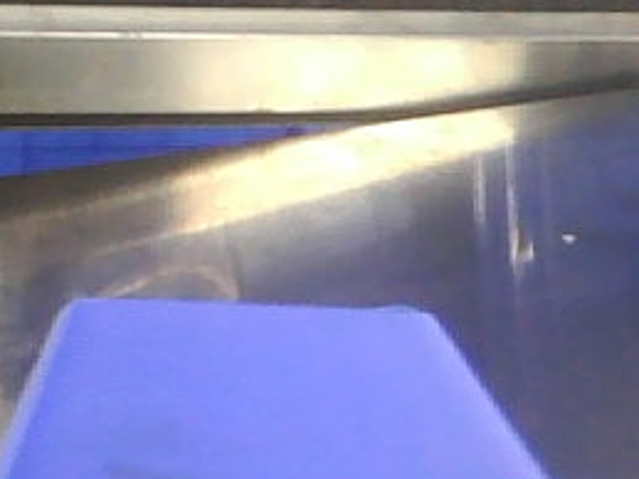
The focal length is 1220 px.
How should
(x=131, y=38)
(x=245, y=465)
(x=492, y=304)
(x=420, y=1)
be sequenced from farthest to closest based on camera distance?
(x=420, y=1) → (x=131, y=38) → (x=492, y=304) → (x=245, y=465)

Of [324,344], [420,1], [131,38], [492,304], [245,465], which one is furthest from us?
[420,1]

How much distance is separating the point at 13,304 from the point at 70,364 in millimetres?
385

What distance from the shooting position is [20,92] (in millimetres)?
527

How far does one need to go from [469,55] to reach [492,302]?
0.159 meters

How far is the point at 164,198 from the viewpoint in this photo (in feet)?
1.728

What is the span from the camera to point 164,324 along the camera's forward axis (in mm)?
121

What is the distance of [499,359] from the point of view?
448 mm

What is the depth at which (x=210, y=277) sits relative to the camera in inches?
19.15

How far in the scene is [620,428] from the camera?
420 millimetres

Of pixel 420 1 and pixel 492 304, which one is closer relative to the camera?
pixel 492 304

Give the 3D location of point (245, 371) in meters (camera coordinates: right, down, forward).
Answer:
(-0.007, 0.012, 0.106)

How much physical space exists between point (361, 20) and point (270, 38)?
5.1 cm

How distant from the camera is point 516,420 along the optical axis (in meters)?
0.422

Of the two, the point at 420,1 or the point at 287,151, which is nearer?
the point at 287,151

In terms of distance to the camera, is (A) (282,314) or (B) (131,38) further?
(B) (131,38)

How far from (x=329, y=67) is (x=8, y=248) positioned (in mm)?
171

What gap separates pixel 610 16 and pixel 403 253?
202 mm

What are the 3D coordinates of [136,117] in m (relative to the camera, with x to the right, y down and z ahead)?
(-0.083, -0.056, 0.556)

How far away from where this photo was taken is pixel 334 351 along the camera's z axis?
113mm

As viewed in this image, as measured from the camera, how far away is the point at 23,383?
44.0 centimetres

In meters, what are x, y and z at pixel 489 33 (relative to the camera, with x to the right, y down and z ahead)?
(0.080, -0.097, 0.592)

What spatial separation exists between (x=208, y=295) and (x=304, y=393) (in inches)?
14.93
